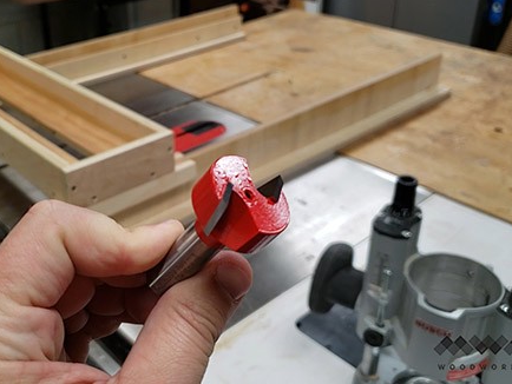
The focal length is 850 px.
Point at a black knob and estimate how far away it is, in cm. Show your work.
Location: (335, 279)
Opposite edges: (325, 312), (346, 244)
Size in pixels = √((346 − 325)² + (312 − 244)²) = 71 px
Real size ≈ 6.4 cm
Distance from the camera = focal length × real size / size in pixels = 850 × 6.4 / 71 = 76.6 cm
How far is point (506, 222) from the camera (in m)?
0.902
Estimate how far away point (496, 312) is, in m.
0.638
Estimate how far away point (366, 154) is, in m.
1.039
